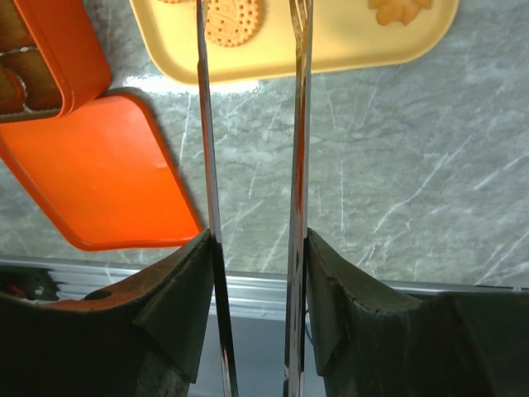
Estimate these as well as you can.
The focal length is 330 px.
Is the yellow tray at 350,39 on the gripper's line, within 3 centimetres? No.
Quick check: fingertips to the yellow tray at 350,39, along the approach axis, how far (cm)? 16.0
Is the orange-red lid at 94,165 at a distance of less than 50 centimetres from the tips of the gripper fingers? Yes.
